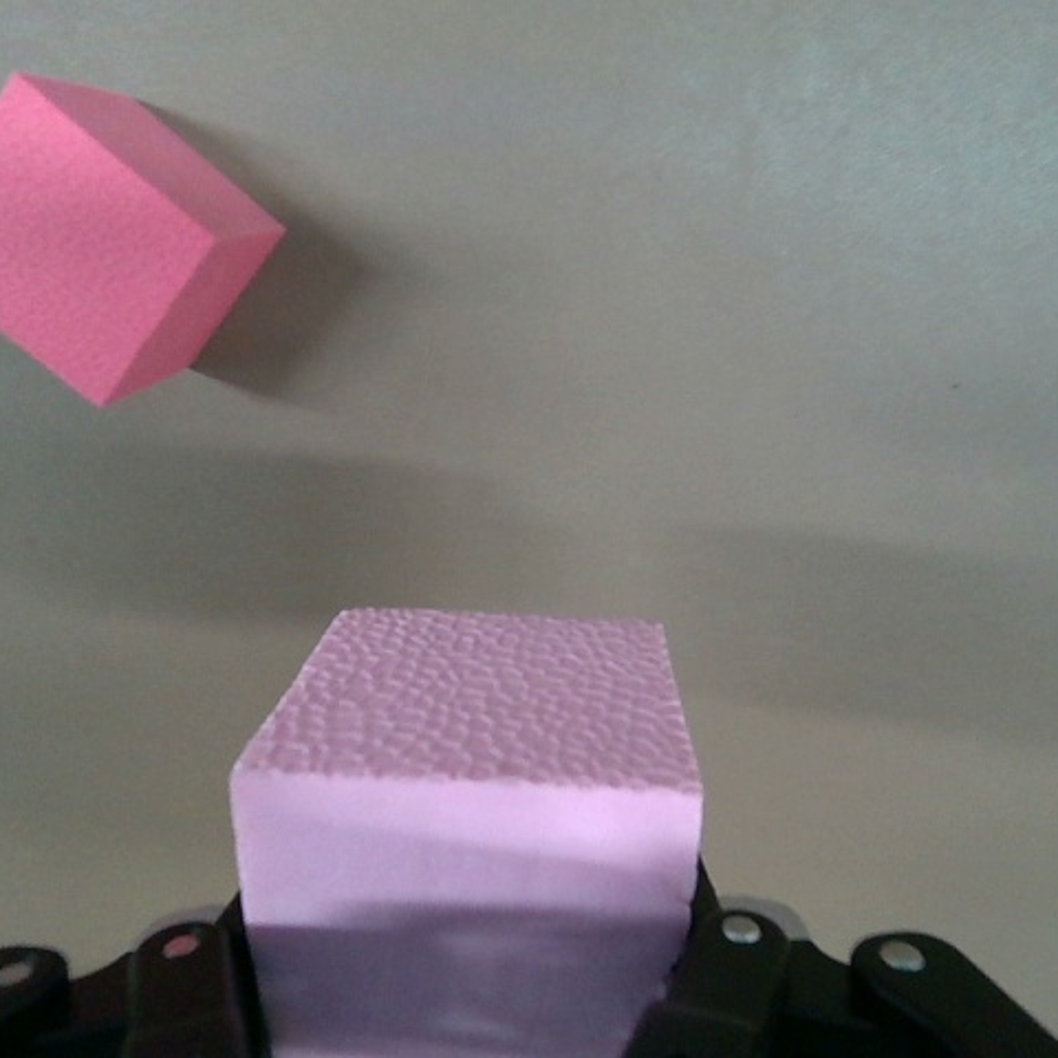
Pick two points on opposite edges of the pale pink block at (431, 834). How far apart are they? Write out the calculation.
True span: about 5.8 cm
Edge pixels: (236, 834), (699, 834)
Span in the image = 699 - 236 = 463 px
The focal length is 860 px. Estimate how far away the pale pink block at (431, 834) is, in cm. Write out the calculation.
Distance = focal length * true span / span in the image = 860 * 5.8 / 463 = 10.8 cm
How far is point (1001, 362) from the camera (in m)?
0.281
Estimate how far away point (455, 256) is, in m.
0.274
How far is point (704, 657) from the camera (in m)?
0.325
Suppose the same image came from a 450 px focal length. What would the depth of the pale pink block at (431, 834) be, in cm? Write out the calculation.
Distance = focal length * true span / span in the image = 450 * 5.8 / 463 = 5.6 cm
